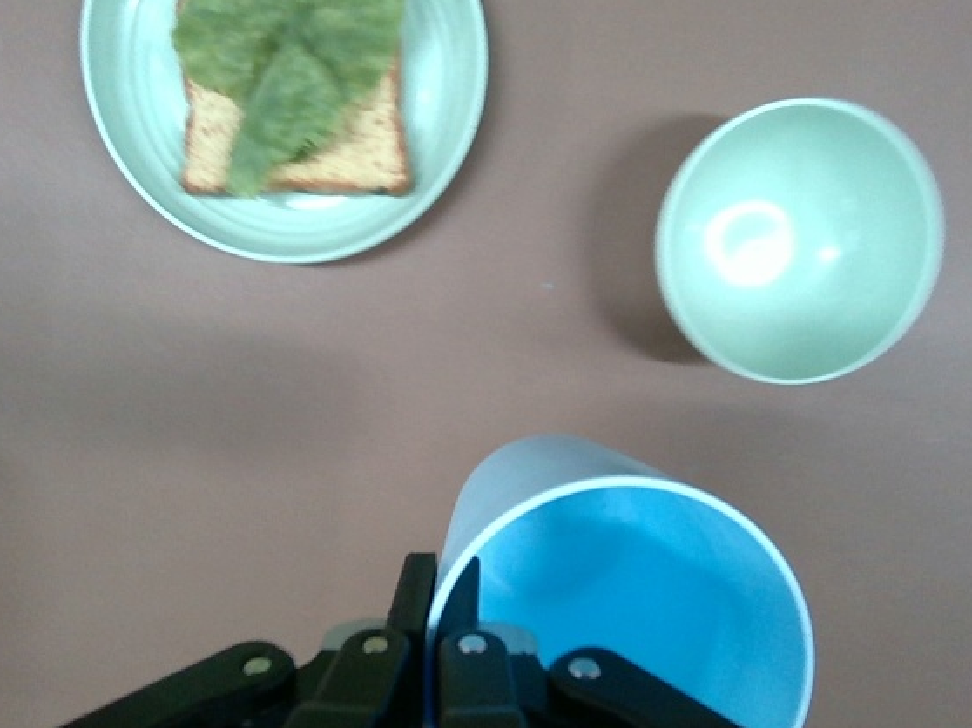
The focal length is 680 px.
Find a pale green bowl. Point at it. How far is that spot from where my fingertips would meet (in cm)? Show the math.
Where the fingertips would meet: pixel (440, 618), depth ≈ 16.4 cm
Pale green bowl: pixel (800, 232), depth ≈ 36.2 cm
Ahead = object depth − fingertip depth = 36.2 − 16.4 = 19.8 cm
Right of the fingertips ≈ 18.2 cm
Down from the fingertips ≈ -13.3 cm
Total distance = √(ahead² + right² + down²) = √(19.8² + 18.2² + (-13.3)²) = 30.0 cm
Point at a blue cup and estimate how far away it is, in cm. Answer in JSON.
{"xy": [607, 554], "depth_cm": 20.7}
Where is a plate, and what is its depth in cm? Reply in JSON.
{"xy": [131, 67], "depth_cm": 34.0}
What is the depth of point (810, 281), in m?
0.36
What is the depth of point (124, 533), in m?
0.39
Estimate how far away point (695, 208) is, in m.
0.35
